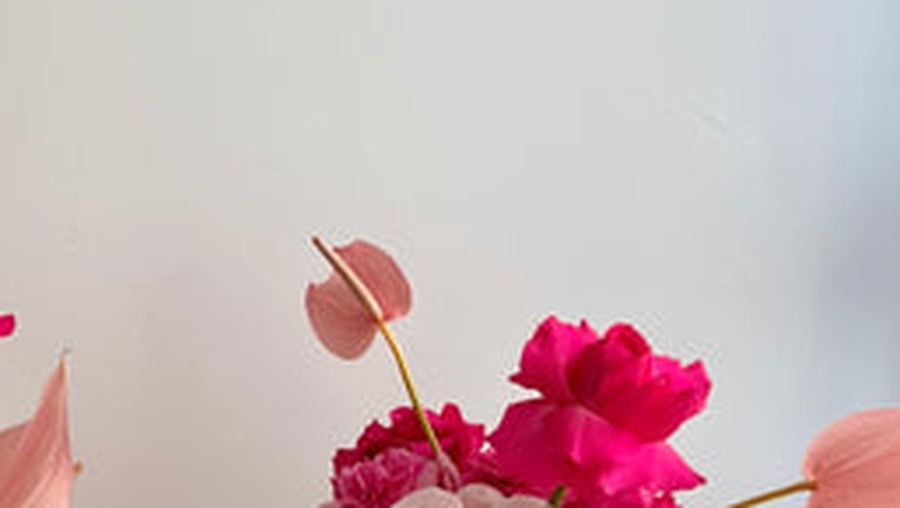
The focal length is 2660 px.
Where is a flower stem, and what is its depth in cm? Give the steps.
Location: (390, 345)
Edges: (316, 236), (453, 471)
Apparent span = sqrt((453 - 316)**2 + (471 - 236)**2) = 272 px
Actual span ~ 13.1 cm
Depth = focal length * actual span / apparent span = 2660 * 13.1 / 272 = 128.1 cm
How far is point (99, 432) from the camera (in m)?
1.635
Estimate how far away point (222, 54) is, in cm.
157.6
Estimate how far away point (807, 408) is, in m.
1.657
